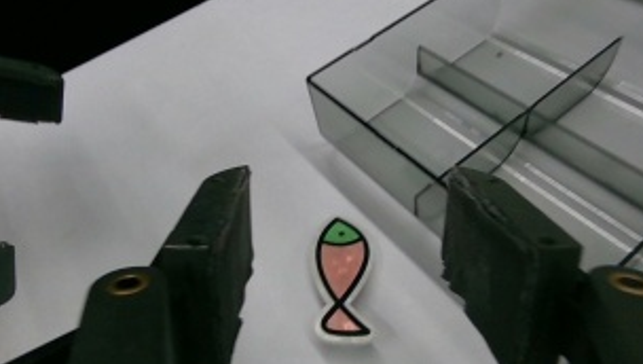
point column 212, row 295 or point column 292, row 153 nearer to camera point column 212, row 295
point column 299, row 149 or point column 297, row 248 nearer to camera point column 297, row 248
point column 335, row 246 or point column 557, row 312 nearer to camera point column 557, row 312
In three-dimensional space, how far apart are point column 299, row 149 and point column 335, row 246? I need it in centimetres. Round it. 6
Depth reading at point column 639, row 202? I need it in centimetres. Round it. 17
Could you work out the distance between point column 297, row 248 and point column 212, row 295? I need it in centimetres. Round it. 12
